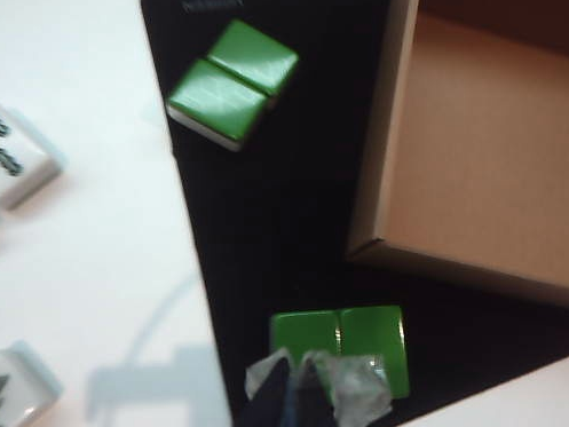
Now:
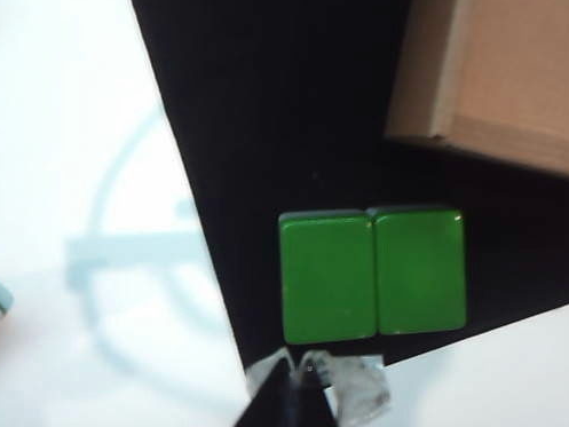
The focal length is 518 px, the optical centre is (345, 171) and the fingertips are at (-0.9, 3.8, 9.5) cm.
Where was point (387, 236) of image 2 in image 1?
[349, 324]
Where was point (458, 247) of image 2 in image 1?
[400, 334]
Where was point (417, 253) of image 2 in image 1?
[371, 336]
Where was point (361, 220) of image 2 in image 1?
[330, 312]
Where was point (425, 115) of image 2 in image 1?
[368, 228]
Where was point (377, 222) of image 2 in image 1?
[342, 315]
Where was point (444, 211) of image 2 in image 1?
[390, 305]
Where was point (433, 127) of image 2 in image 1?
[374, 233]
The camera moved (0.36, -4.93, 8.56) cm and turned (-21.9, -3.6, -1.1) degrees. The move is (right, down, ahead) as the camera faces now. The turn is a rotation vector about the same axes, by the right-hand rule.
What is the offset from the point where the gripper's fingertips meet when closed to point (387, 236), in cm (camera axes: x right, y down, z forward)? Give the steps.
In image 1: (349, 324)
Lens distortion: small
Corrected for the turn = (349, 324) rotated by (21.9, 3.6, 1.1) degrees = (380, 122)
Shift in y = 122 − 236 = -114 px
Pixels from centre = 122 − 171 = -49 px
Depth = (focal length × move down − pixels from centre × move ahead) / shift = (518 × (-4.93) − (-49) × 8.56) / (-114) = (-2553.74 − (-419.44)) / (-114) = -2134.3 / (-114) = 18.7 cm
Right of the camera = (x − centre x) × depth / focal length = (387 − 345) × 18.7 / 518 = 1.5 cm
Down from the camera = (y − centre y) × depth / focal length = (236 − 171) × 18.7 / 518 = 2.3 cm
Offset = (right, down, depth) − fingertips = (1.5, 2.3, 18.7) − (-0.9, 3.8, 9.5) = (2.4, -1.5, 9.2) cm
Between the fingers? no
